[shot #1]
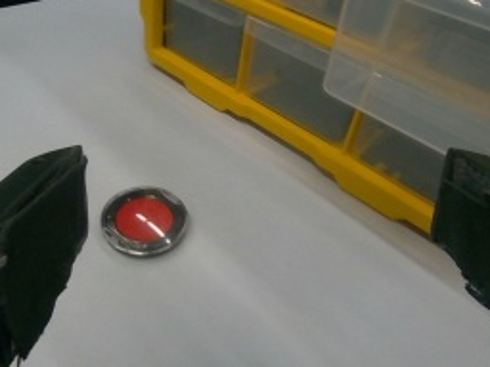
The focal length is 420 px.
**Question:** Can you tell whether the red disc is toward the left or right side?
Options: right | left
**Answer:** left

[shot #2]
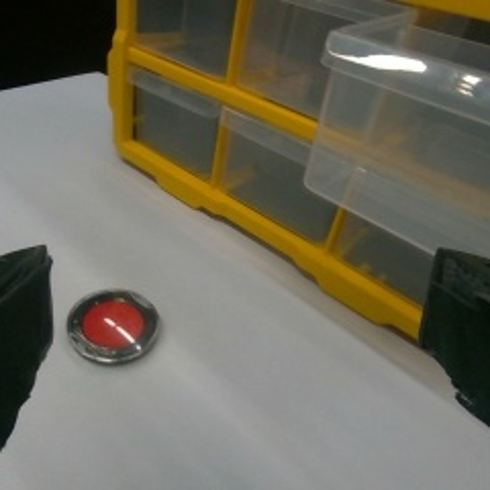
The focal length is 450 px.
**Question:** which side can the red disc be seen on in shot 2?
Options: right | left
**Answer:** left

